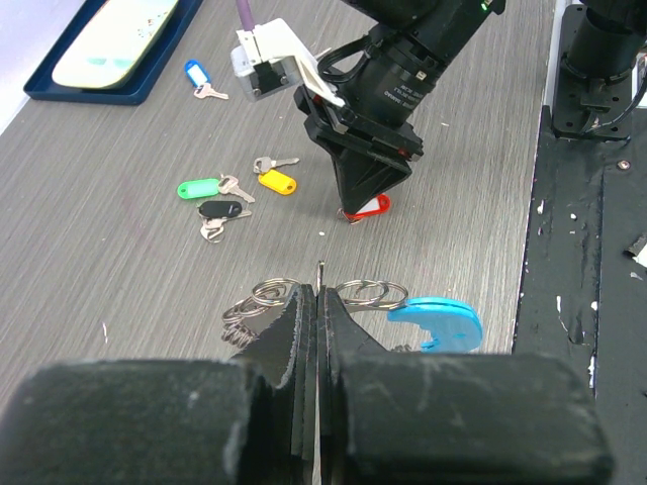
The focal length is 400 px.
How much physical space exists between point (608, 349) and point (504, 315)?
3.08 inches

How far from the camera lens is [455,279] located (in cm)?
35.8

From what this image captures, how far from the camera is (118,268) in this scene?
0.425m

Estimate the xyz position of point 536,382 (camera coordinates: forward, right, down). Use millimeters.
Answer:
(33, 18, 12)

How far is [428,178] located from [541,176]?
0.357ft

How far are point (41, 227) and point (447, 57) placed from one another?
47.8 centimetres

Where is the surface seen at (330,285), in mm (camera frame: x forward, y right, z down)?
(376, 5, 38)

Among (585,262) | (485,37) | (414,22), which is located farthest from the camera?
(485,37)

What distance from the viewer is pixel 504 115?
429 mm

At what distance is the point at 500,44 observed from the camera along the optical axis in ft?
1.559

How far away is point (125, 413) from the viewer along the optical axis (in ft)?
0.103

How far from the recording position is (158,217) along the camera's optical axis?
0.446 metres

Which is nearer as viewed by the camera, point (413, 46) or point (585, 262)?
point (413, 46)

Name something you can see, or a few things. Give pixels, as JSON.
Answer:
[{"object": "keyring", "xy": [320, 275]}]

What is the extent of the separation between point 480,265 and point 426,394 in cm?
35.4

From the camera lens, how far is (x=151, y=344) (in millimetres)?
380

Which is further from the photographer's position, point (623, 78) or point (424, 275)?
point (623, 78)

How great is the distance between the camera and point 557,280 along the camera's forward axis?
1.122 feet
